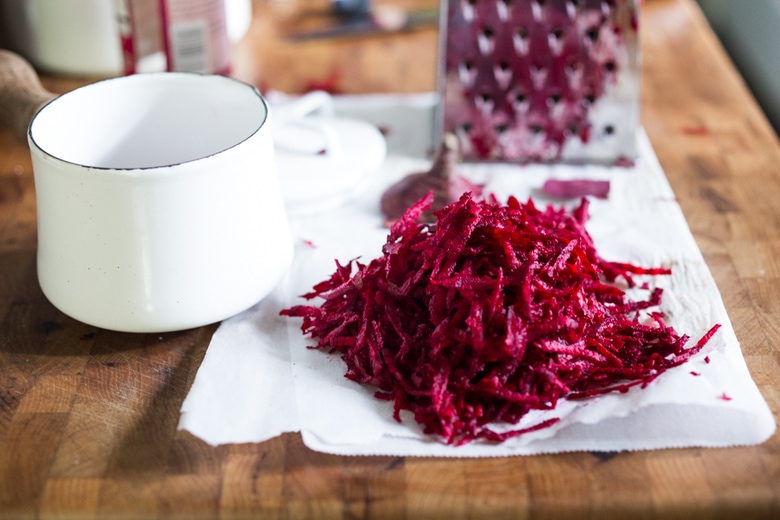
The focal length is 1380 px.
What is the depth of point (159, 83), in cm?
72.7
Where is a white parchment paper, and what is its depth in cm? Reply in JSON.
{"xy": [359, 423], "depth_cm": 62.9}
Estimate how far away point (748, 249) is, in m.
0.764
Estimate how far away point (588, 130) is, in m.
0.866
